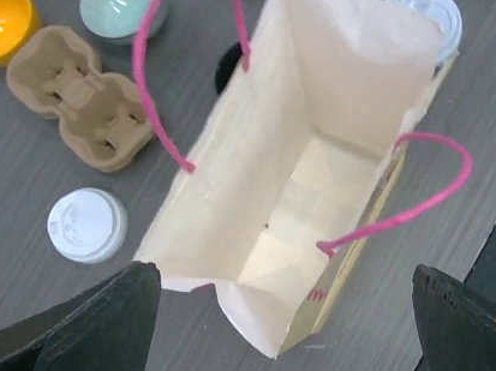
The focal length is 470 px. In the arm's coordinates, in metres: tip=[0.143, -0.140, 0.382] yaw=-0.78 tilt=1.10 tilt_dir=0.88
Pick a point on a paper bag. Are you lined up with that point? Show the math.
Paper bag: at (305, 162)
Going straight down, the gripper lands at: (347, 300)
Offset right in the picture ~ -0.044 m
Offset up in the picture ~ 0.158 m
Picture right, in the arm's axes = (cos(yaw), sin(yaw)) = (cos(-0.78), sin(-0.78)) = (0.711, -0.703)
Picture up, in the arm's axes = (-sin(yaw), cos(yaw)) = (0.703, 0.711)
Move = offset right * picture right + offset up * picture up = -0.044 * (0.711, -0.703) + 0.158 * (0.703, 0.711) = (0.080, 0.143) m
Target = tip + move = (0.143, -0.140) + (0.080, 0.143) = (0.223, 0.003) m
Distance to move = sqrt(0.080**2 + 0.143**2) = 0.164 m
Lined up (within 0.02 m)? 0.164 >= 0.02, so no
